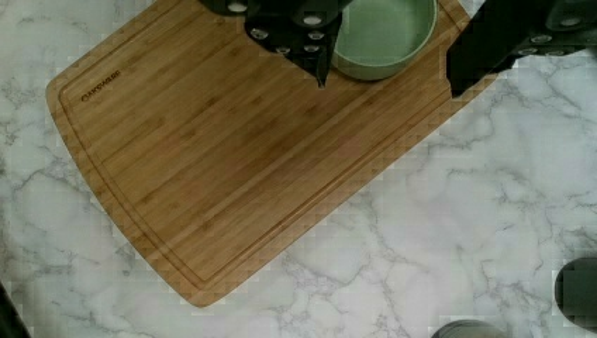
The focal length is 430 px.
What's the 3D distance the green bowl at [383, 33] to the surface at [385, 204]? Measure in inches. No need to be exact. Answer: approx. 7 in
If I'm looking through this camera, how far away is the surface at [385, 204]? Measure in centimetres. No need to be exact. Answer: approx. 45 cm
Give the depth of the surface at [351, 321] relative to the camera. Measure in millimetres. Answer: approx. 434 mm
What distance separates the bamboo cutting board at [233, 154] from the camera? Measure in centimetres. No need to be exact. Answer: approx. 44 cm
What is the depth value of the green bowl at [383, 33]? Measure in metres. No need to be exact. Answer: approx. 0.44 m
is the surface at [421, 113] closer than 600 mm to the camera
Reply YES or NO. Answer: YES
